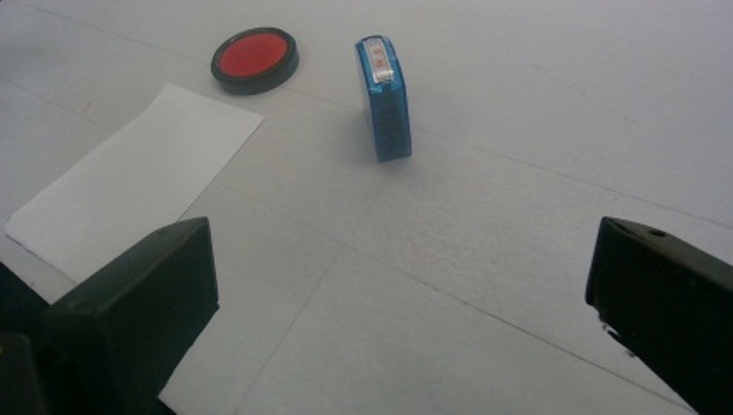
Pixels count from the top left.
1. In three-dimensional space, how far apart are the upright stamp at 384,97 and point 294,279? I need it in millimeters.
105 mm
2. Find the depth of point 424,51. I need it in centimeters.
28.4 cm
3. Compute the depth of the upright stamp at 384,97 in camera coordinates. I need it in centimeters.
19.1 cm
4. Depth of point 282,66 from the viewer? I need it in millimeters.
280 mm
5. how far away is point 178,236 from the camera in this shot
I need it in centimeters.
7.9 cm
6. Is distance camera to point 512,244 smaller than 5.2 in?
No
